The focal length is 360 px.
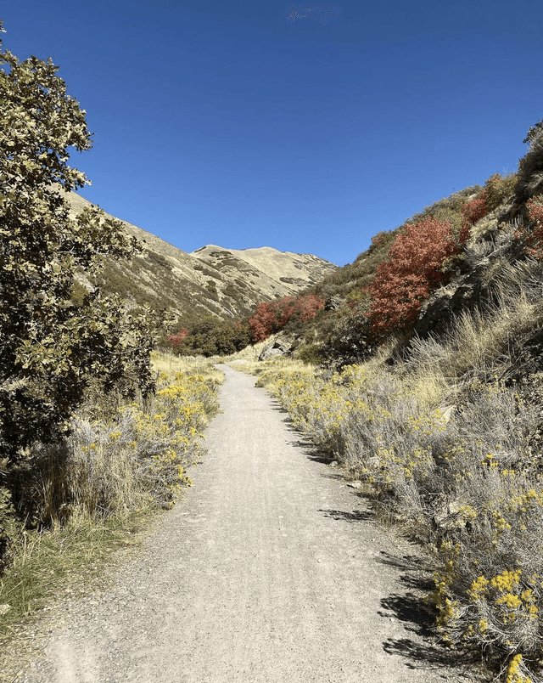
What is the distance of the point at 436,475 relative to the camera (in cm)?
400

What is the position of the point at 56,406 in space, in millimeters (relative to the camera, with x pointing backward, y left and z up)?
(-3402, 2043, -617)

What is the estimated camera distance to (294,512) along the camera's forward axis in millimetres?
4570

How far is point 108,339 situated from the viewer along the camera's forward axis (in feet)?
9.94

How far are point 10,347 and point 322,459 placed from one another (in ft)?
18.1

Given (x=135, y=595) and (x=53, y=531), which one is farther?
(x=53, y=531)

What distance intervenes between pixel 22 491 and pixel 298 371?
14.8 metres

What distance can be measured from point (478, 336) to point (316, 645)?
623 centimetres

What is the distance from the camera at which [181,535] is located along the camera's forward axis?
157 inches

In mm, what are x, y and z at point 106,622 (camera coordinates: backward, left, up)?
(-2596, 1196, -2032)

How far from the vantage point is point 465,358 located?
686 cm

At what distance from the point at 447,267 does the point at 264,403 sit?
7.72 metres

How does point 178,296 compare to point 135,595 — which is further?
point 178,296

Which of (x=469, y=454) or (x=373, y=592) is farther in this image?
(x=469, y=454)

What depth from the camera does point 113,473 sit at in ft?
14.0

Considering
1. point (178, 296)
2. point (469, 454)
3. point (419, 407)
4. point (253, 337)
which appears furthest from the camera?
point (178, 296)

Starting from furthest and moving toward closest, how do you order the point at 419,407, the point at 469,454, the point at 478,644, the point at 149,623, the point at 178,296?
the point at 178,296, the point at 419,407, the point at 469,454, the point at 149,623, the point at 478,644

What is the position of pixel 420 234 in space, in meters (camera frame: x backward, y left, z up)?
(-12.22, -5.08, 3.66)

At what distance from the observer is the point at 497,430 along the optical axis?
4.05 metres

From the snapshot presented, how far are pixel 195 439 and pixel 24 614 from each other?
3599 mm

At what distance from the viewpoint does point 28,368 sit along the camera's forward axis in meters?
2.65

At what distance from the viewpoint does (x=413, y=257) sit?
1200cm

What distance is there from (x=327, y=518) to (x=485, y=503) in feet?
6.55
